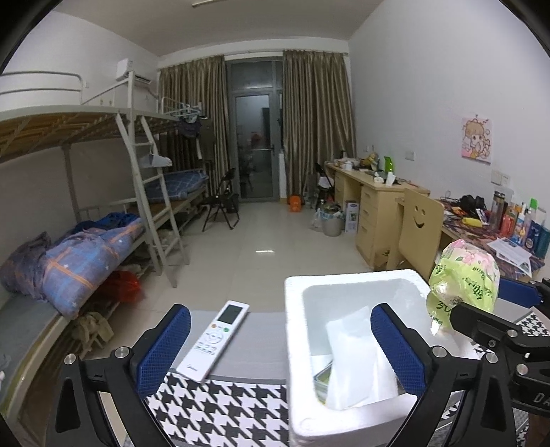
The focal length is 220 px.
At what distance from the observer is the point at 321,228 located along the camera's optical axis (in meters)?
2.585

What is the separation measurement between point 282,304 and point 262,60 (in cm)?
373.5

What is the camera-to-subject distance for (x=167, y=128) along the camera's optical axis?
271.1 centimetres

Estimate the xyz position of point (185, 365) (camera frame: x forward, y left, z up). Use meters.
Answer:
(0.263, 0.140, -0.215)

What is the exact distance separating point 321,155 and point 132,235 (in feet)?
9.941

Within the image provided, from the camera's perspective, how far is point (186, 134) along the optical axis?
2.411 m

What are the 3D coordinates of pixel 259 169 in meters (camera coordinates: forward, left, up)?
(3.749, 0.274, 0.949)

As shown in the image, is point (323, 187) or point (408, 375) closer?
point (408, 375)

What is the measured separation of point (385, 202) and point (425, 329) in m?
1.609

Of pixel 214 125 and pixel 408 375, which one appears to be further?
pixel 214 125

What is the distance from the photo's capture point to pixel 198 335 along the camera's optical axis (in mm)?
342

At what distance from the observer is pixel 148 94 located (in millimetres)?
2762

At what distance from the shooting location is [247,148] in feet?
11.883

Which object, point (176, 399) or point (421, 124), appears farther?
point (421, 124)

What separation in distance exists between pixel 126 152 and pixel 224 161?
63.75 inches

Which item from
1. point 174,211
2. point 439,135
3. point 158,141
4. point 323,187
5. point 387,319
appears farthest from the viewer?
point 158,141

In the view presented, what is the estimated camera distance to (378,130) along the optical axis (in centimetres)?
246.3

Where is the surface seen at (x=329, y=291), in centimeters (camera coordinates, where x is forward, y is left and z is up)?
(23.1, -6.1, -7.6)

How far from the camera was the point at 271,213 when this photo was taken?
10.881 ft

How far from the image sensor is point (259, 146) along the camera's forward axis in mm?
3612

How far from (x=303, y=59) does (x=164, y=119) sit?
2481mm

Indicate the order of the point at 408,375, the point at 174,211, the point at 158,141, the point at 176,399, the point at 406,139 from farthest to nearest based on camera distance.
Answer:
the point at 158,141
the point at 174,211
the point at 406,139
the point at 176,399
the point at 408,375

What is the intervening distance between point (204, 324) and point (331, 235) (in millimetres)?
2260
